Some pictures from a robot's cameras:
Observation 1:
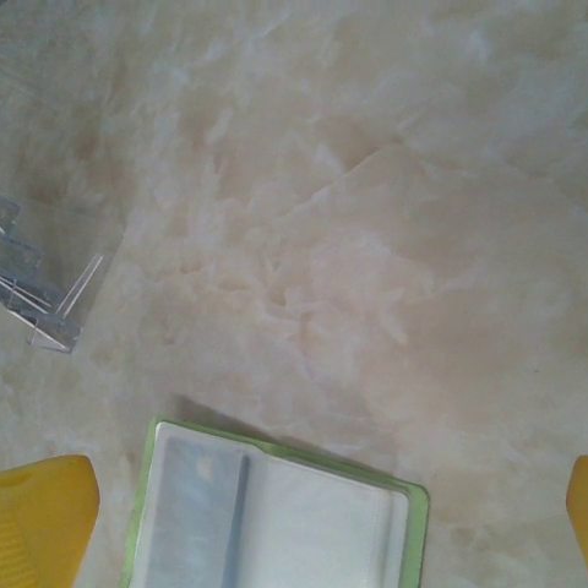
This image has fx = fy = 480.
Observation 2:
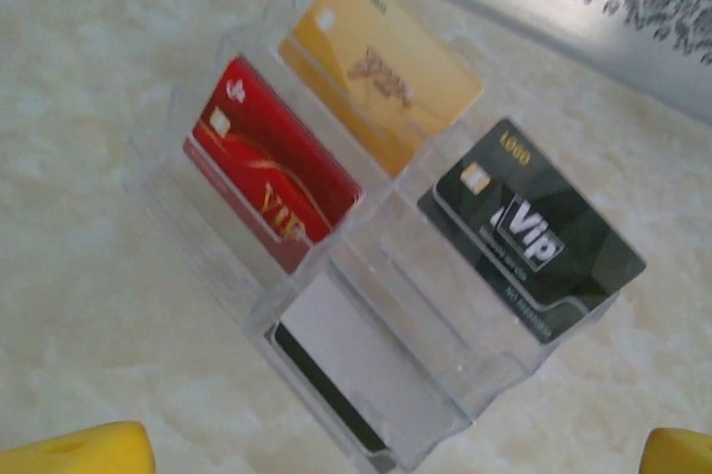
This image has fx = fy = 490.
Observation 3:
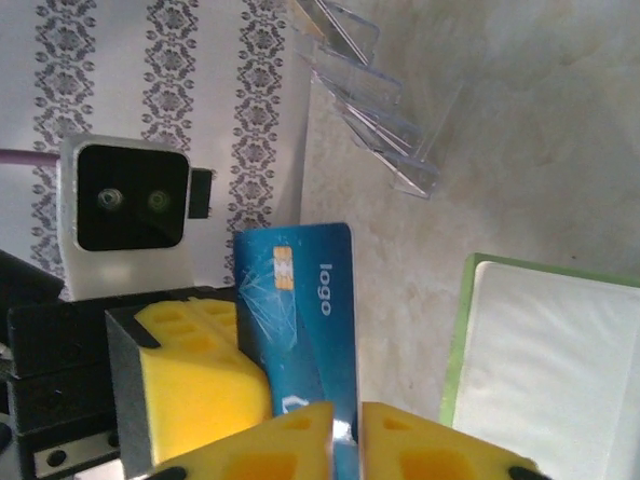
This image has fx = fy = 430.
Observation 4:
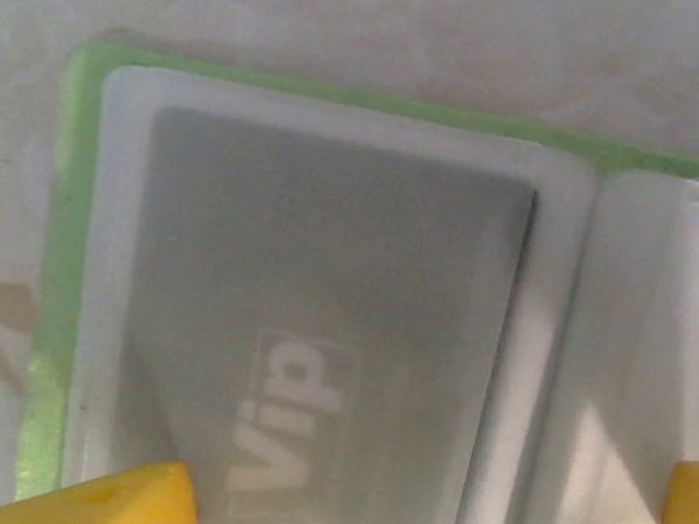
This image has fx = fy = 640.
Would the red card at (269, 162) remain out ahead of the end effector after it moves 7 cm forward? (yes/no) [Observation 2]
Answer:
yes
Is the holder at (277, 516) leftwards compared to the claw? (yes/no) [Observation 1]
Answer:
yes
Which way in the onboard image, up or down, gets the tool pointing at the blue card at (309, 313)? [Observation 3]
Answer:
up
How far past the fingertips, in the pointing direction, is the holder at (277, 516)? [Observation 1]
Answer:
8.5 cm
